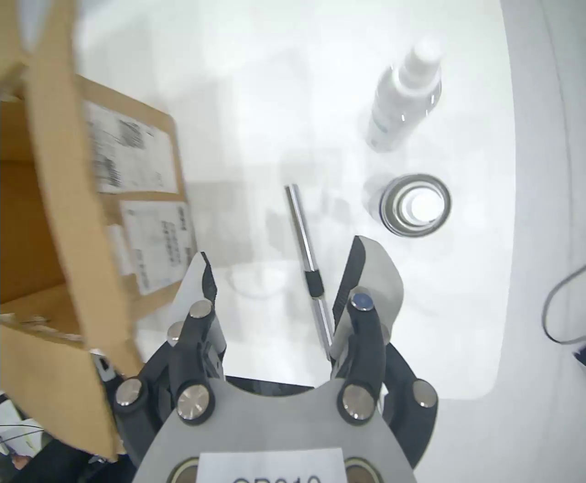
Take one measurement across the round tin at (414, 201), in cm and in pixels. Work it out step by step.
True span ≈ 4.3 cm
Opposite edges: (414, 174), (414, 238)
Span in pixels = 238 - 174 = 64 px
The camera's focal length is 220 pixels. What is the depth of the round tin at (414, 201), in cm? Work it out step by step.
Distance = focal length * true span / span in pixels = 220 * 4.3 / 64 = 14.8 cm
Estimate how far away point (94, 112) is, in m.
0.181
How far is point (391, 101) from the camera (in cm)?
12.5
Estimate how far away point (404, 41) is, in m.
0.200
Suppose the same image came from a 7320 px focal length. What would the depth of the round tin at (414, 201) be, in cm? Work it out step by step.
Distance = focal length * true span / span in pixels = 7320 * 4.3 / 64 = 491.8 cm
